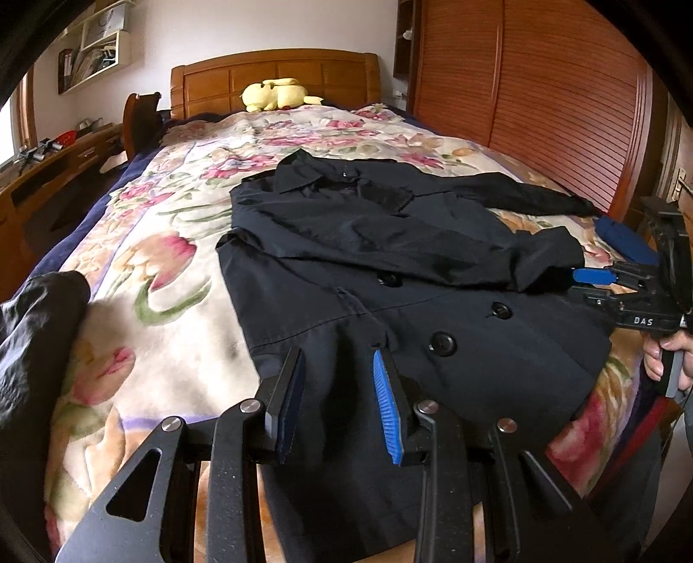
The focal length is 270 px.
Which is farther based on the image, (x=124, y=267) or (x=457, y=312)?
(x=124, y=267)

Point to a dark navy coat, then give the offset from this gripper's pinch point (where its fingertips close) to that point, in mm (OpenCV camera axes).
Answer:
(390, 277), offset (56, -49, 157)

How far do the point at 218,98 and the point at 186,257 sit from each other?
156.2 cm

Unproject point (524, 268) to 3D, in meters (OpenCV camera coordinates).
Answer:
(0.234, -0.029, 0.276)

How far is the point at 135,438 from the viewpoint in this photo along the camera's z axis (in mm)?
136

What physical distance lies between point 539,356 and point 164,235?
0.53m

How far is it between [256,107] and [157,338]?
147.6 centimetres

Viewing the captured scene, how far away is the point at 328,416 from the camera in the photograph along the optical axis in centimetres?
15.8

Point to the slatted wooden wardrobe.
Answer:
(542, 100)

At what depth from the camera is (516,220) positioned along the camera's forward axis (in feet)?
1.52

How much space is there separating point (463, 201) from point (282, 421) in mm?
532

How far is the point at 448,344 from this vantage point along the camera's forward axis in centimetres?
21.7

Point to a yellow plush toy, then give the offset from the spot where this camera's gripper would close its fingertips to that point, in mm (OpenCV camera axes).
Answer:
(277,93), offset (-343, -1144, 1041)

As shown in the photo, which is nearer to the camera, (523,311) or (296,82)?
(523,311)

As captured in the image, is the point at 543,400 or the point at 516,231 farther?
the point at 516,231

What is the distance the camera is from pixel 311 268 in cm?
28.9

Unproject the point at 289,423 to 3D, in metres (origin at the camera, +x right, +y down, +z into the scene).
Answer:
(-0.016, 0.043, 0.078)

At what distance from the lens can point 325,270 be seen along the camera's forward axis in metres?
0.29

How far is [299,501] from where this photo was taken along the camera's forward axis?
4.26 inches

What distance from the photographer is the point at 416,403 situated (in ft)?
0.25
